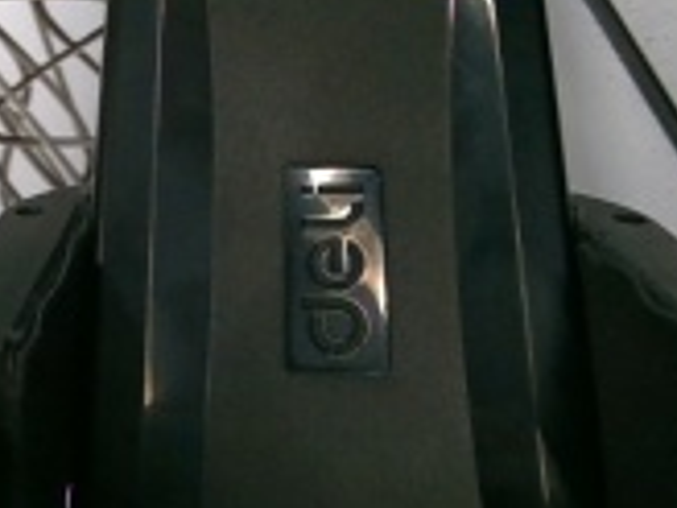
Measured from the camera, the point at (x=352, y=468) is 0.08 m away.
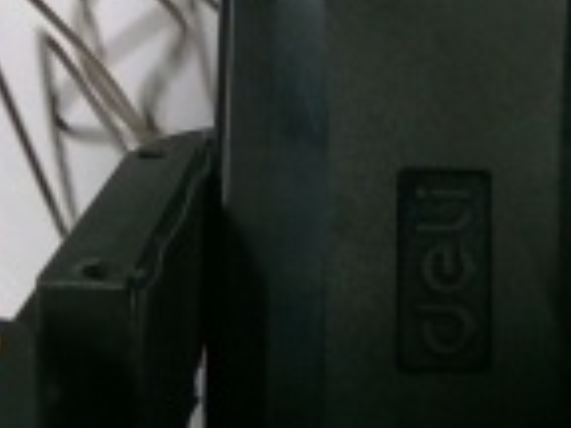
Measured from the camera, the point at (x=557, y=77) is 0.08 m away.
